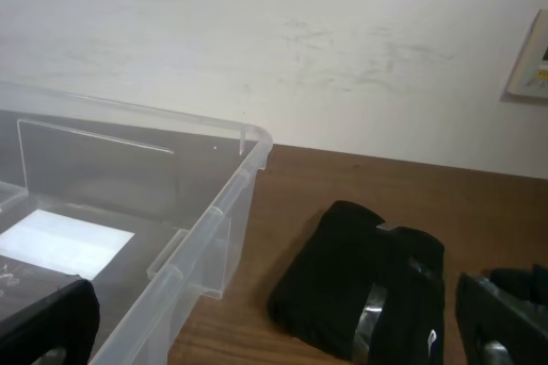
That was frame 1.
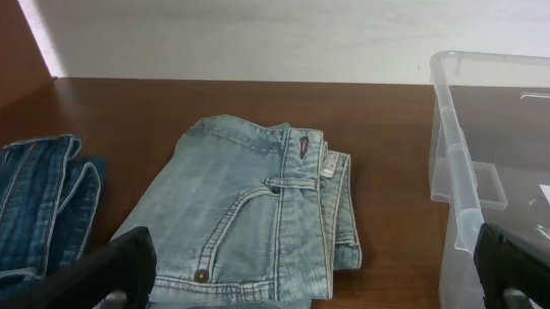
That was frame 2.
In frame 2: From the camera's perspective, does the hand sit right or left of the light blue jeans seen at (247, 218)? Right.
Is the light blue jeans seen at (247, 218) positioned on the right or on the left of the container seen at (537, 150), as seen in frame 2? Left.
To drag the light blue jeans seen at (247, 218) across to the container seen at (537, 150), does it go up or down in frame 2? Up.
